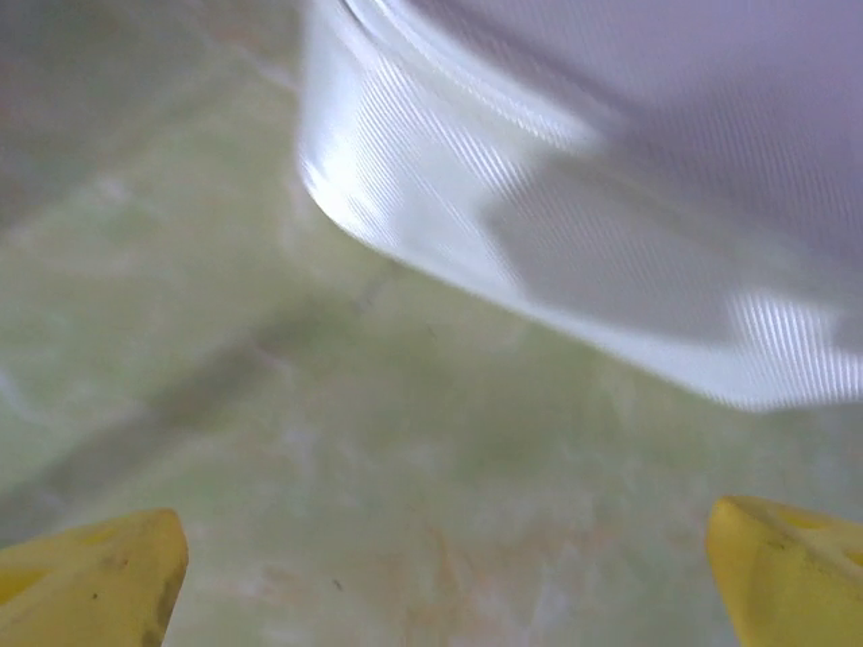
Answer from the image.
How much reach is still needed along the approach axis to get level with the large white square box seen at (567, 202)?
5.2 cm in the pointing direction.
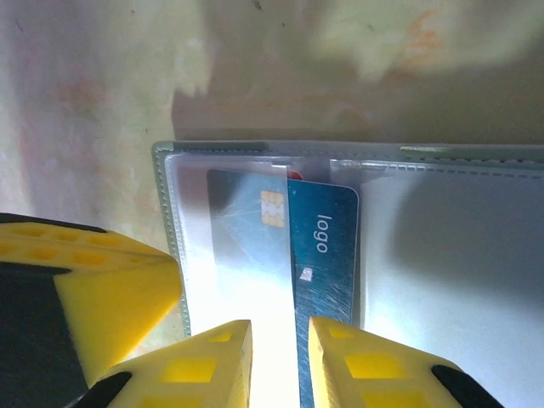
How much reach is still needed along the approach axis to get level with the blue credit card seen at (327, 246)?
1.2 cm in the pointing direction.
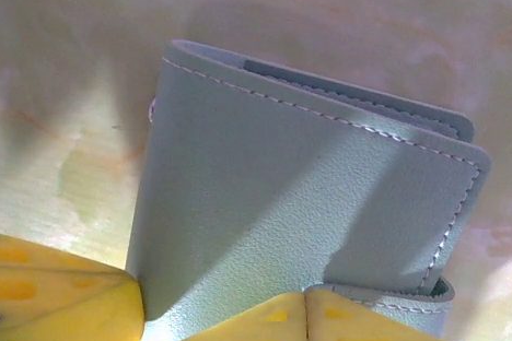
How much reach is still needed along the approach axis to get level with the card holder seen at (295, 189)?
1.0 cm in the pointing direction.
